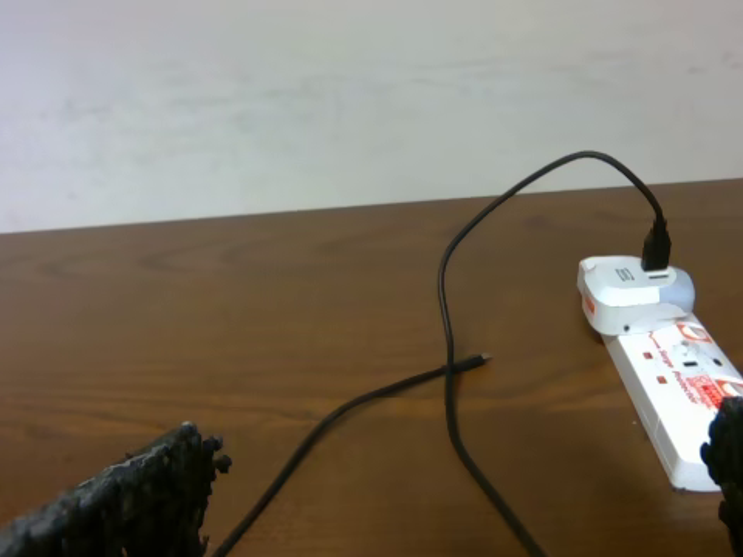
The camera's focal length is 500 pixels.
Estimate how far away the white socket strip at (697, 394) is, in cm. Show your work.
True size ≈ 6.5 cm
Edge pixels: (642, 422), (739, 373)
Size in the image = sqrt((739 - 642)^2 + (422 - 373)^2) = 109 px
Depth = focal length * true size / size in the image = 500 * 6.5 / 109 = 29.8 cm
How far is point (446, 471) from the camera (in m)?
0.282
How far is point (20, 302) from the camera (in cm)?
48.5
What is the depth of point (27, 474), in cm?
30.6
